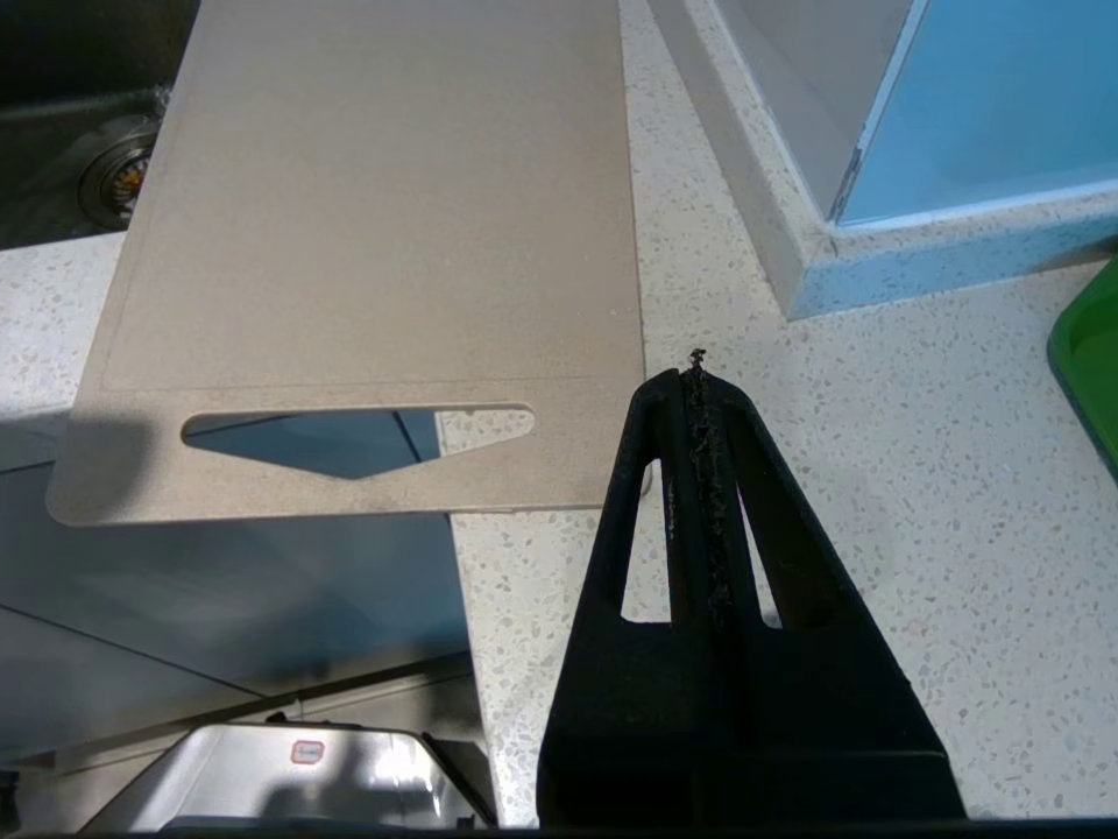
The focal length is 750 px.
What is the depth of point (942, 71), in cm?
26.5
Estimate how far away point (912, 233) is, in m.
0.33
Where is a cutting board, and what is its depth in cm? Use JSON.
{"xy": [369, 232], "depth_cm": 37.1}
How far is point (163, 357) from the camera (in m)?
0.34
